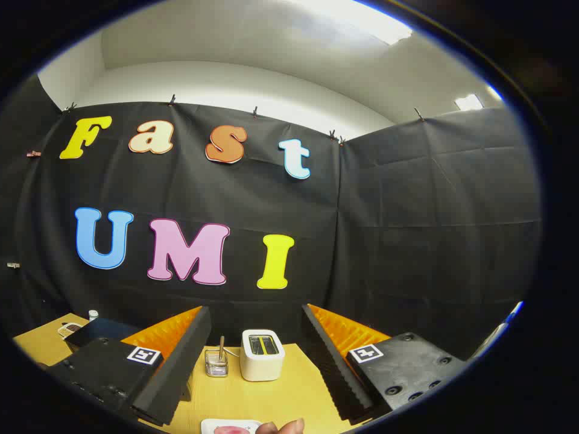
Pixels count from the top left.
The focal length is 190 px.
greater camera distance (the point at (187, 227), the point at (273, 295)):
point at (273, 295)
